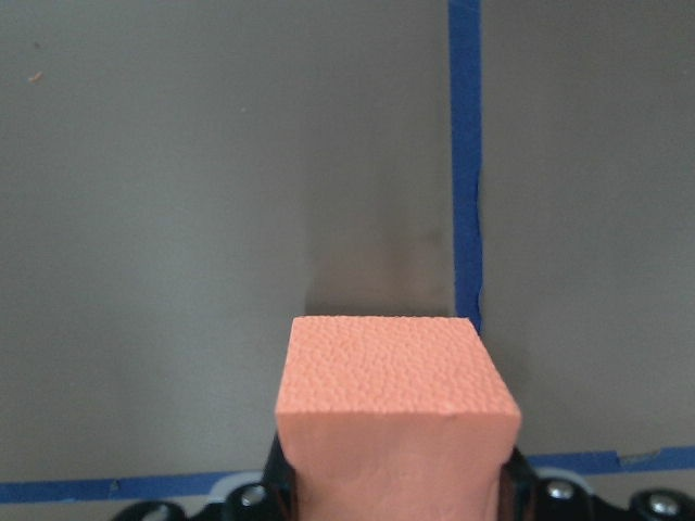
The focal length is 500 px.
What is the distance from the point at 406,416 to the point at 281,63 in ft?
0.371

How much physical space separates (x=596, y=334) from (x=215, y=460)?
148 millimetres

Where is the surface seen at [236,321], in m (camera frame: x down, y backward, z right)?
(0.021, -0.180, -0.040)

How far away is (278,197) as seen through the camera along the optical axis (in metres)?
0.169

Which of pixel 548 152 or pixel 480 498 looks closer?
pixel 480 498

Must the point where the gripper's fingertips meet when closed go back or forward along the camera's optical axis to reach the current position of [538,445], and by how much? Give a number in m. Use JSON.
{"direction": "forward", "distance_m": 0.028}

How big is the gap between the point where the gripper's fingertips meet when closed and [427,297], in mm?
50

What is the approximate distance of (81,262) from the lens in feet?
0.579

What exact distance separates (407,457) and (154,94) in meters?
0.134

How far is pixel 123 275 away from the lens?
17.7 centimetres

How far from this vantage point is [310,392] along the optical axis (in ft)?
0.405

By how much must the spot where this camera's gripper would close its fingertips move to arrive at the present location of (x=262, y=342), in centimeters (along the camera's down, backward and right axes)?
(-2.9, -2.1, -4.3)

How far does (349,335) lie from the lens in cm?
15.5

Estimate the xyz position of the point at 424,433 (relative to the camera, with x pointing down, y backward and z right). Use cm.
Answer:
(4.0, -11.9, 1.8)

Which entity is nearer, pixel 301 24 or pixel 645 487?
pixel 301 24

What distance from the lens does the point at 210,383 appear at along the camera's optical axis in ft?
0.609

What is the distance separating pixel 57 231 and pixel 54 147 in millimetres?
29

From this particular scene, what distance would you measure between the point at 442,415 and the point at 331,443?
0.027 meters

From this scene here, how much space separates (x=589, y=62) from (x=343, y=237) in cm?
9.5

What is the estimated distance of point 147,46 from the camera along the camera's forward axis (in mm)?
160

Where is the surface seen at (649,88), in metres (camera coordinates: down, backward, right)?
(-0.055, -0.159, 0.095)

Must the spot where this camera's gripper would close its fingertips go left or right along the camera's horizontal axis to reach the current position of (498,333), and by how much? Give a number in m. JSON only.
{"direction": "right", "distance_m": 0.041}

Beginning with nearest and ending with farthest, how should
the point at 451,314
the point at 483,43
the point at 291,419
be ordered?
1. the point at 291,419
2. the point at 483,43
3. the point at 451,314

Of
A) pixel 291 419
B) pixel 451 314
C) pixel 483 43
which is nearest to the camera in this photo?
pixel 291 419

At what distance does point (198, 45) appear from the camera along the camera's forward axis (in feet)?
0.522

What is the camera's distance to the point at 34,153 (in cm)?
16.8
